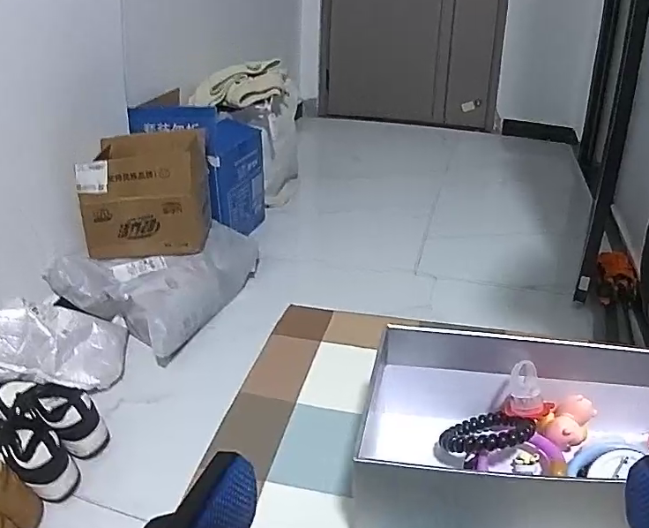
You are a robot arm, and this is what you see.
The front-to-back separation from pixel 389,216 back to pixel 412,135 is 758 mm.
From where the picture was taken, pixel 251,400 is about 316 mm away.
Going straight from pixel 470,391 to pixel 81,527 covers 679 mm.
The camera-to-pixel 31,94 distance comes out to 933 mm.
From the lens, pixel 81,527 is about 684 mm away.
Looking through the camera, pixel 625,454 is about 243 mm away.
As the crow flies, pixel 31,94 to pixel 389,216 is 1025 mm.
